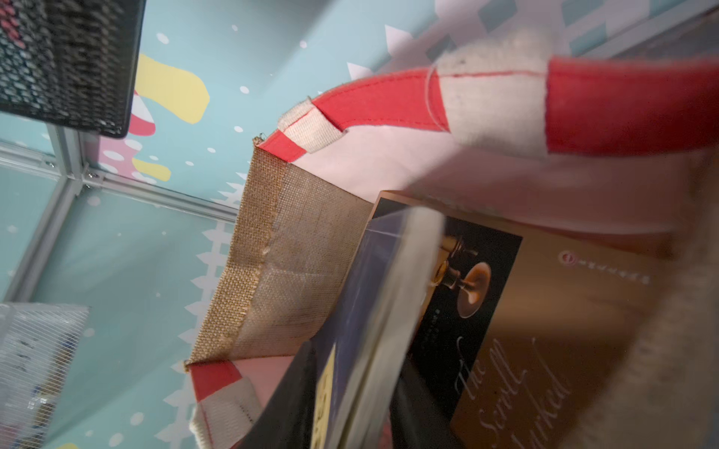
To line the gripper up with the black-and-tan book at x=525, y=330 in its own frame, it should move 3.9 inches right and 1.3 inches down.
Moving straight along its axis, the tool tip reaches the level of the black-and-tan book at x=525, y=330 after 1.7 inches.
